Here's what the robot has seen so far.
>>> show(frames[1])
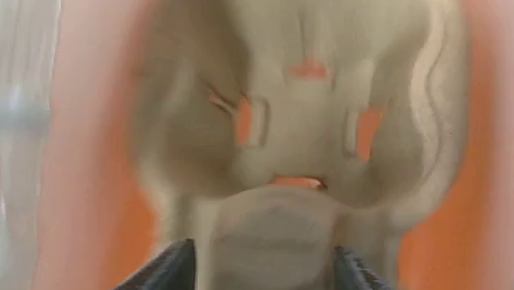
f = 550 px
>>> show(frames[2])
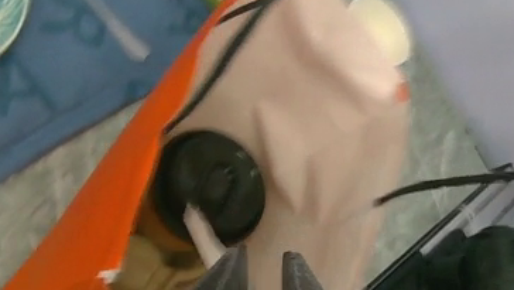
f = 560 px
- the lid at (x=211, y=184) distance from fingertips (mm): 242
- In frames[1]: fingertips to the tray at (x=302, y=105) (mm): 83
